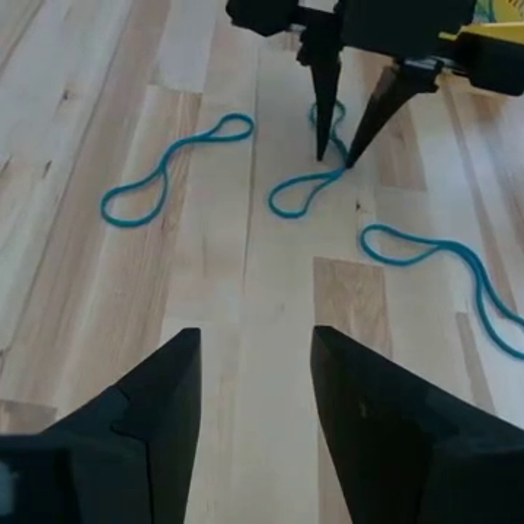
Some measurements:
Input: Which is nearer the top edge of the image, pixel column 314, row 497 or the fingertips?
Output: The fingertips are closer to the top edge than pixel column 314, row 497.
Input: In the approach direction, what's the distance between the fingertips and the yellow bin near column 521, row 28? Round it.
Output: Close to 35 cm.
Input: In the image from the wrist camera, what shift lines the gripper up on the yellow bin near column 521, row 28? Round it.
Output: It needs 25 cm to the right and 11 cm up.
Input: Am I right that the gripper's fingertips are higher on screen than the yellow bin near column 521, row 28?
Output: No.
